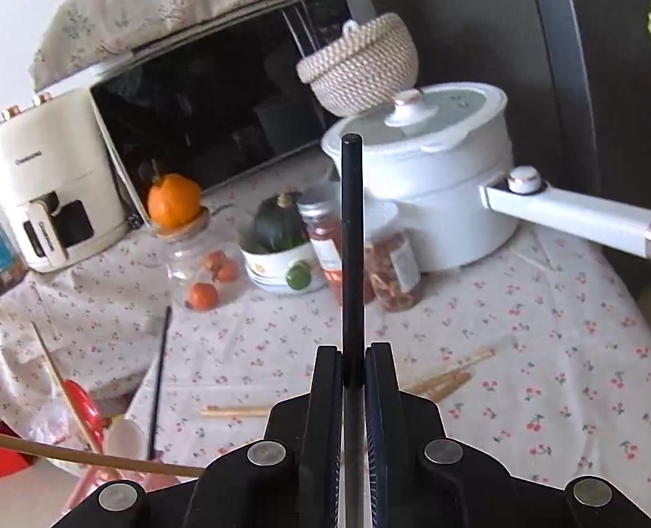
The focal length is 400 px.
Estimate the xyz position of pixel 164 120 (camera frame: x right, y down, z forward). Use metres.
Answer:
(-0.263, -0.226, 0.713)

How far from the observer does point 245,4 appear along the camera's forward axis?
66.6cm

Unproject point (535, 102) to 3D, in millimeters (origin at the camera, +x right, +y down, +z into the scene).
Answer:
(340, -258, 686)

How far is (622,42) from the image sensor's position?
1.846 ft

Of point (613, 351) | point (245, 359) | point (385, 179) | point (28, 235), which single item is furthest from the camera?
point (28, 235)

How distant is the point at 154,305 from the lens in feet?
2.812

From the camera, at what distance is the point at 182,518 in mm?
71

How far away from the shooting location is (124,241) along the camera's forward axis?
82.7 cm

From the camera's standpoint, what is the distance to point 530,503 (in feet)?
0.225

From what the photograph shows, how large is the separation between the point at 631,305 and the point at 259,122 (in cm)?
62.6

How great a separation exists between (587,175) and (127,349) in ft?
2.847

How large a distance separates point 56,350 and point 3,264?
19.7 cm

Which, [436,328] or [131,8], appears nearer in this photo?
[436,328]

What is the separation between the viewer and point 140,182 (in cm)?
73.7

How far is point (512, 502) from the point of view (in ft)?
0.210

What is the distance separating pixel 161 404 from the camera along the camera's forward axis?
552mm

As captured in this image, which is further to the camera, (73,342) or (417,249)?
(73,342)

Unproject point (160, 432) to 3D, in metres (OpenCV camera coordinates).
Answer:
(-0.193, 0.199, 0.511)

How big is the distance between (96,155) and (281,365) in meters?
0.542

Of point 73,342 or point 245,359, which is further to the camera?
point 73,342

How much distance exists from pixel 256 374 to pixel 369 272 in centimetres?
17.9

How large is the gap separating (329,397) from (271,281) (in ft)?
1.812

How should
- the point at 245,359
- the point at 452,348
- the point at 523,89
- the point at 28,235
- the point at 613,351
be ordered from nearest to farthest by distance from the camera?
the point at 613,351 < the point at 452,348 < the point at 245,359 < the point at 523,89 < the point at 28,235
